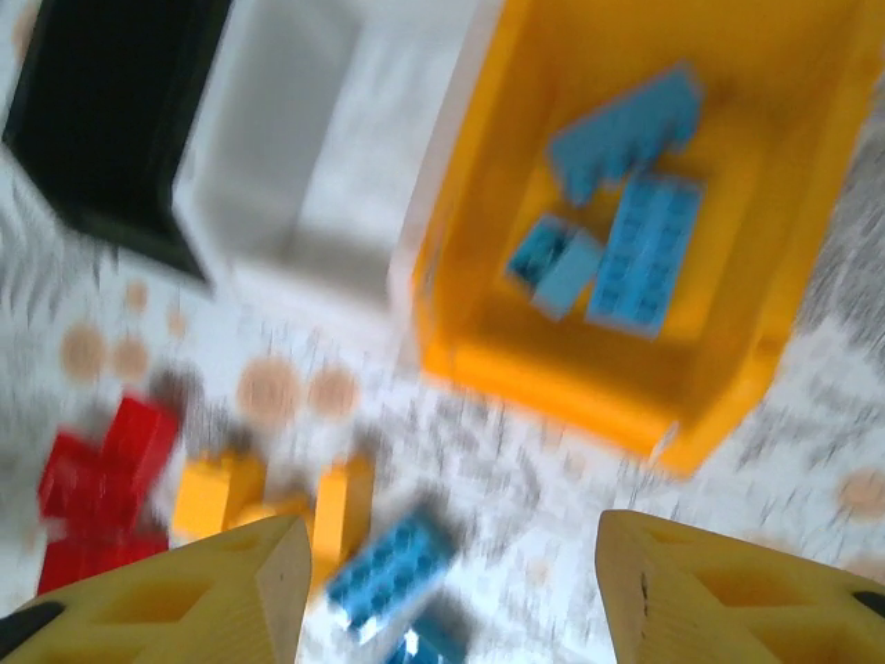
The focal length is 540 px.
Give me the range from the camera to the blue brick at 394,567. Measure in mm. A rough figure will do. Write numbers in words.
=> two hundred sixty millimetres
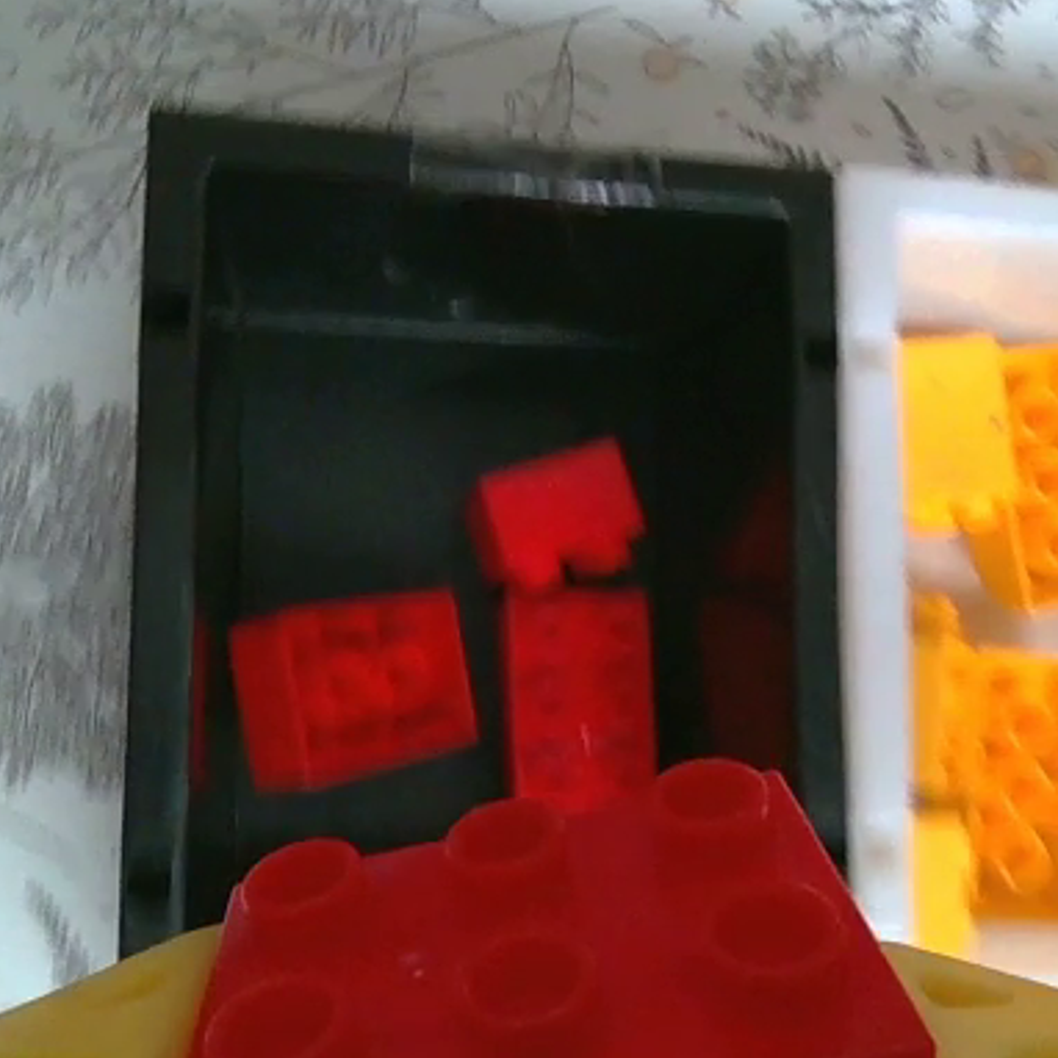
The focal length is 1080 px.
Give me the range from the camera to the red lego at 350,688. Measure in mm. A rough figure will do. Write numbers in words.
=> two hundred twenty-five millimetres
